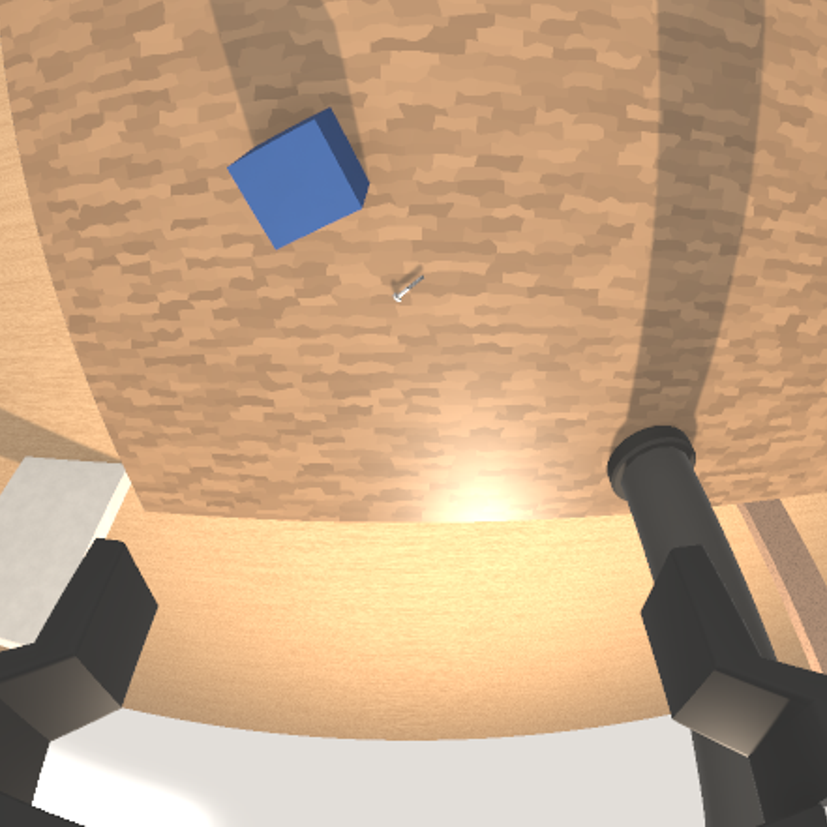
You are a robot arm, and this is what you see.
[request] Measure the gap from the fingertips to the cube. In centimeters, please. Number only.
[reply] 25.2
[request] End effector frame, image vertical: up or down toward point (293, 29)?
[reply] up
[request] how far to point (700, 340) from the fingertips
In centimeters, please. Number only.
[reply] 41.2
